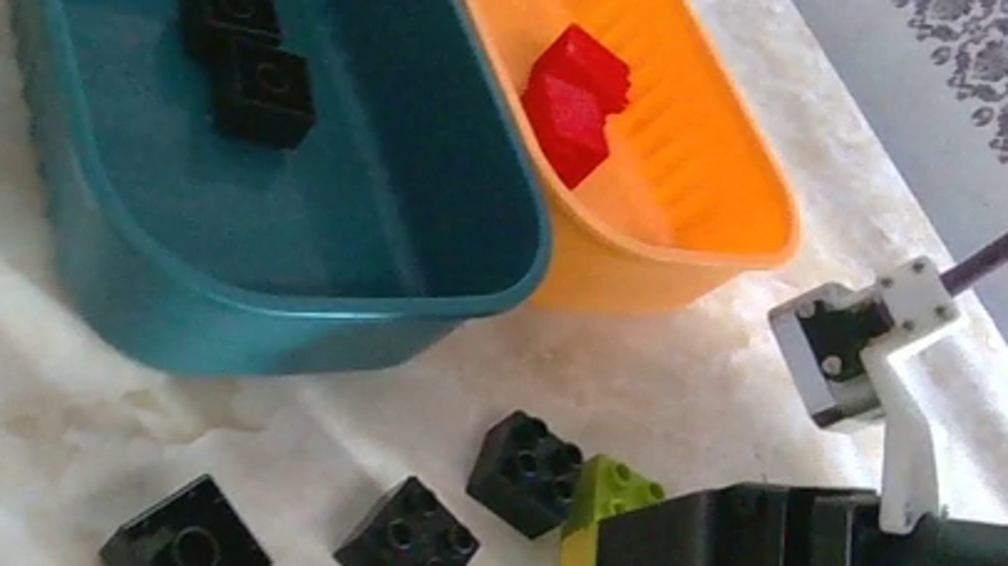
Can I get the width of the small black studded plastic brick seen at x=527, y=470? A rough figure will do. Just about 37 millimeters.
how far is it the orange tub seen at x=686, y=209 to the small black studded plastic brick seen at x=527, y=470
A rough figure will do. I get 205 millimeters.
whats closer to the camera the small black studded plastic brick seen at x=527, y=470 or the orange tub seen at x=686, y=209 The small black studded plastic brick, by the look of it.
